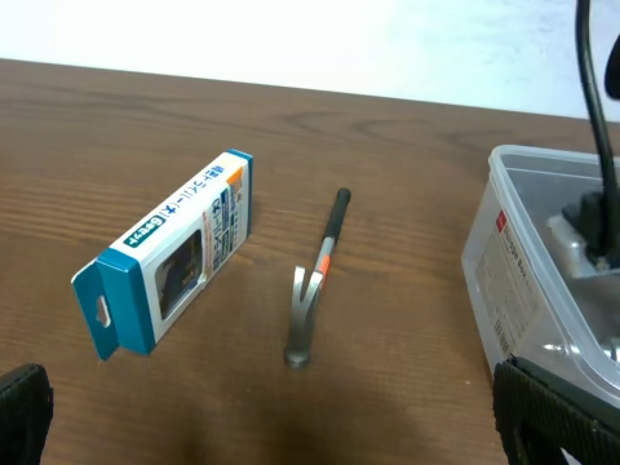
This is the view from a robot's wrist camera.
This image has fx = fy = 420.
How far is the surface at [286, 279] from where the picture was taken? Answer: 31.9 centimeters
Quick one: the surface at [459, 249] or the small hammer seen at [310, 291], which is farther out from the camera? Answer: The surface at [459, 249]
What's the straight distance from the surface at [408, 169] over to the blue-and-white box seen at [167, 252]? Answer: 30.2 centimeters
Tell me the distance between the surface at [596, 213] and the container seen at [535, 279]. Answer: 6.2 centimeters
